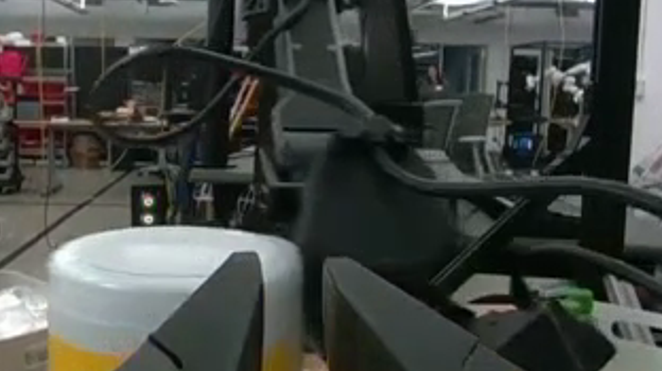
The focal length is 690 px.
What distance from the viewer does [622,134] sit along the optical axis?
71.4 centimetres

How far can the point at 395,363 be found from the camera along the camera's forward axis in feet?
0.246

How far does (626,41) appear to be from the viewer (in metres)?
0.683

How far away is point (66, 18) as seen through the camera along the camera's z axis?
419.0 cm

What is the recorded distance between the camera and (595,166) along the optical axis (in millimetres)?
725

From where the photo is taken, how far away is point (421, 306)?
88mm

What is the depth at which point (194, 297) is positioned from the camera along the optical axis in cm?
8.7

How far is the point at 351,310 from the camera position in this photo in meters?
0.089
